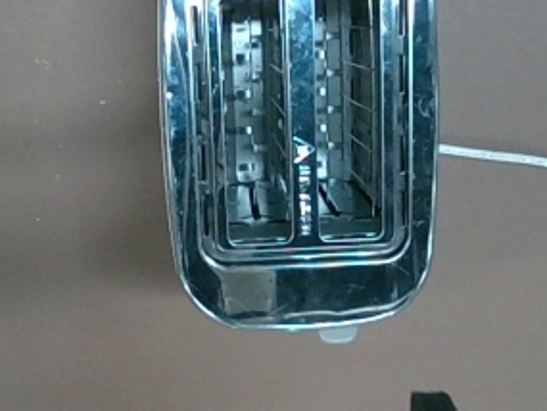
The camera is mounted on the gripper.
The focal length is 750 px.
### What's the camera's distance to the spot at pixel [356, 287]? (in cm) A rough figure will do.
about 43 cm

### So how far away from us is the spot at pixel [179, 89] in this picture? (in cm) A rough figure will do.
about 40 cm

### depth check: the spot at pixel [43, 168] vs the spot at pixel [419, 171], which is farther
the spot at pixel [43, 168]

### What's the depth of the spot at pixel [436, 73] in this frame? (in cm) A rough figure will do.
about 42 cm

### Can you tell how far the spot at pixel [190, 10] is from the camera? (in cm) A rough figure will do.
about 40 cm

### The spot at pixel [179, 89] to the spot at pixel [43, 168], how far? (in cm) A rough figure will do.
about 23 cm

